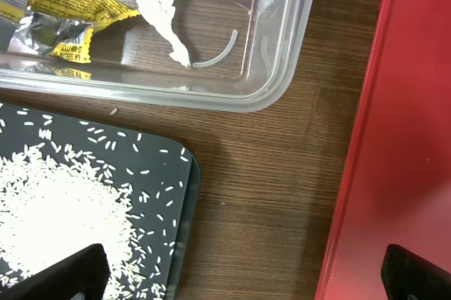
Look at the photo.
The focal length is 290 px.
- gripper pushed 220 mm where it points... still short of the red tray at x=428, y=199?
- no
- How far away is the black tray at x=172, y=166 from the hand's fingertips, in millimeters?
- about 134 mm
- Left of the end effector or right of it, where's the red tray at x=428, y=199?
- right
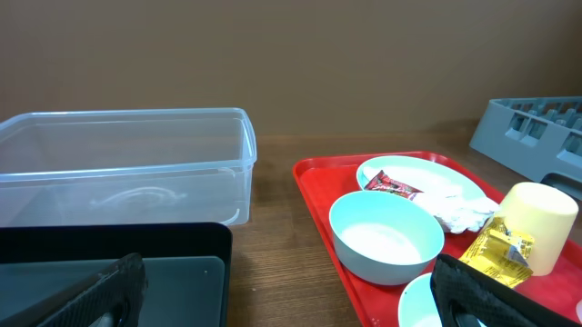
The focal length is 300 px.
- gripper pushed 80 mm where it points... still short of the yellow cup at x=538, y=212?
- yes
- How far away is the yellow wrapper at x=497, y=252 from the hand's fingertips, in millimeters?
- about 309 mm
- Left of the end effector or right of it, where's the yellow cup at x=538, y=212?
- right
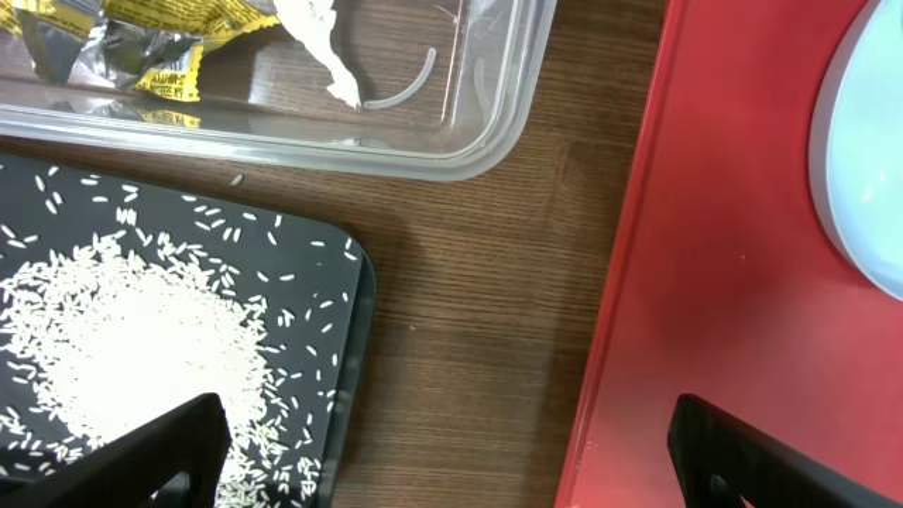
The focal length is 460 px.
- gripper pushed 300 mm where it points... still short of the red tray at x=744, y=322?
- no
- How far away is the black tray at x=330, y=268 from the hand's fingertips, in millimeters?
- about 134 mm
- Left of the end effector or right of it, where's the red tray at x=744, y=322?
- right
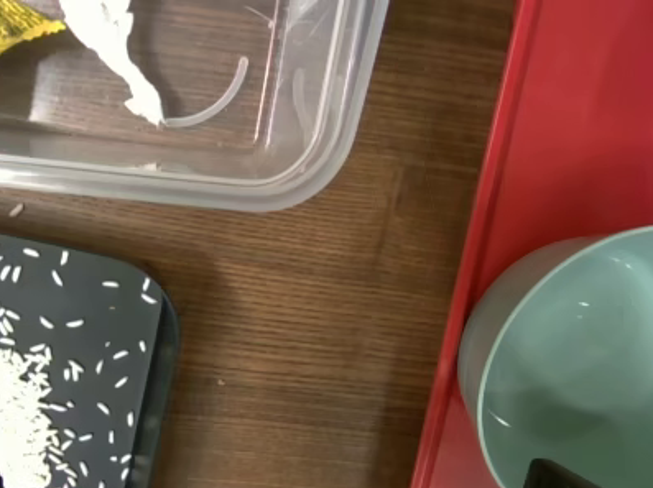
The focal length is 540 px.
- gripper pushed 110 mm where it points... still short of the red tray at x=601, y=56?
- yes
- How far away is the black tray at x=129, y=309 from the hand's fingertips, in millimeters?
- about 134 mm
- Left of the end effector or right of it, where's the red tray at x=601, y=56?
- right
